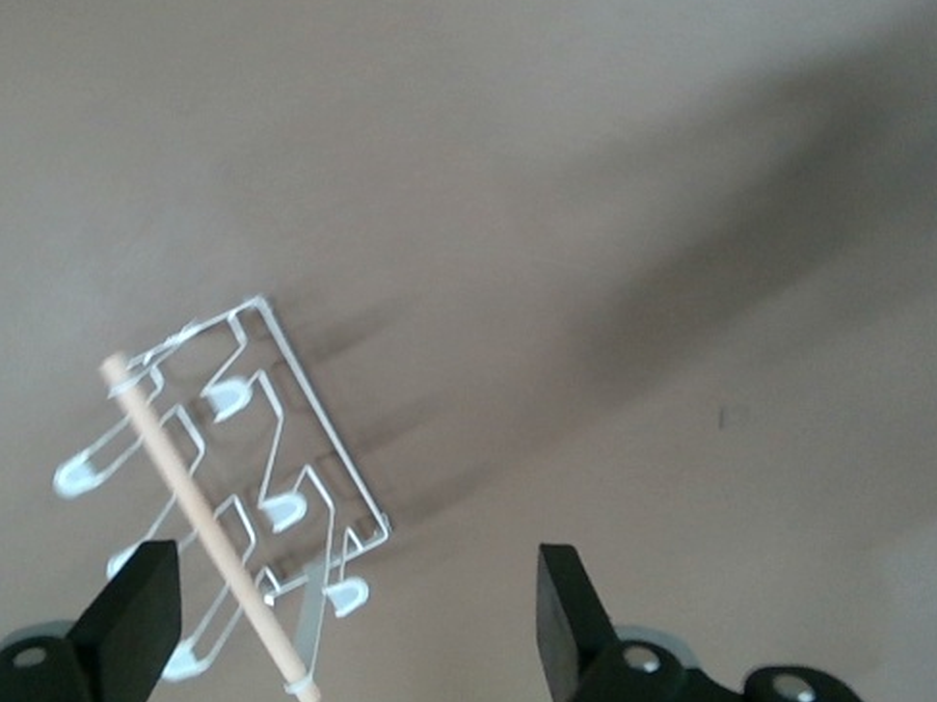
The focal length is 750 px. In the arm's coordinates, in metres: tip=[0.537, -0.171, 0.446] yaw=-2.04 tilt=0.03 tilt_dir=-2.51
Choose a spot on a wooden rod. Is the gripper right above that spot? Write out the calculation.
Wooden rod: at (162, 454)
Going straight down, the gripper lands at: (374, 336)
Gap right in the image ≈ -0.124 m
Gap up in the image ≈ -0.044 m
Image right, in the arm's axes = (cos(yaw), sin(yaw)) = (cos(-2.04), sin(-2.04)) = (-0.452, -0.892)
Image up, in the arm's axes = (-sin(yaw), cos(yaw)) = (0.892, -0.452)
Move = gap right × image right + gap up × image up = -0.124 × (-0.452, -0.892) + (-0.044) × (0.892, -0.452) = (0.017, 0.130) m
Target = tip + move = (0.537, -0.171) + (0.017, 0.130) = (0.554, -0.041) m
Length of the move = √(0.017² + 0.130²) = 0.131 m
Lined up (within 0.02 m)? 0.131 ≥ 0.02, so no
